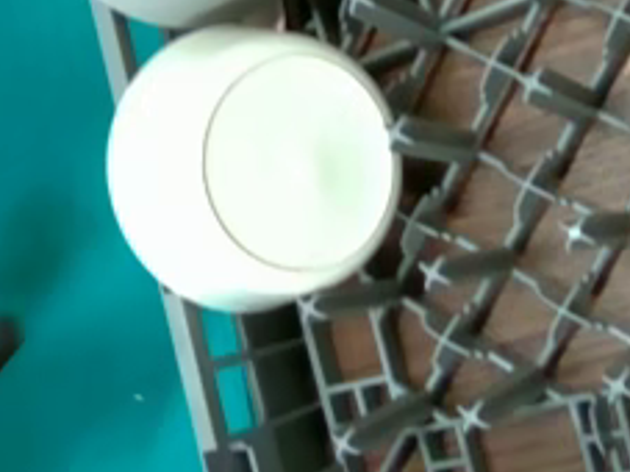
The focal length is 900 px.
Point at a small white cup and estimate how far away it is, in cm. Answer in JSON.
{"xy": [253, 162], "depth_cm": 32.8}
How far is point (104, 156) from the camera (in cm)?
50.5
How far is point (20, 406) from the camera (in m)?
0.544
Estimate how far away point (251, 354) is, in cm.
39.4
